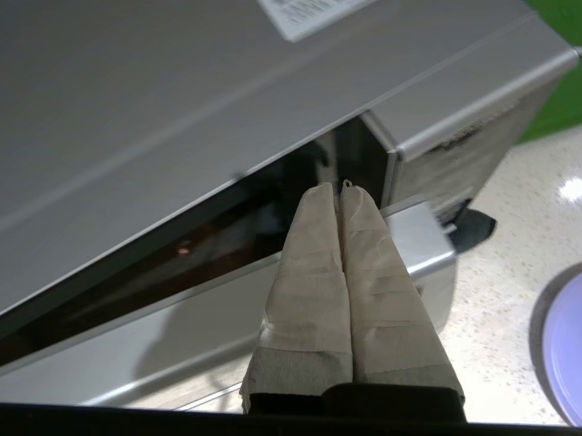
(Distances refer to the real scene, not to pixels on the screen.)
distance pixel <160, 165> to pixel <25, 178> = 6.7 centimetres.
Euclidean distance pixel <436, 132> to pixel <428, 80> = 2.3 centimetres.
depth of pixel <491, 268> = 40.9 centimetres.
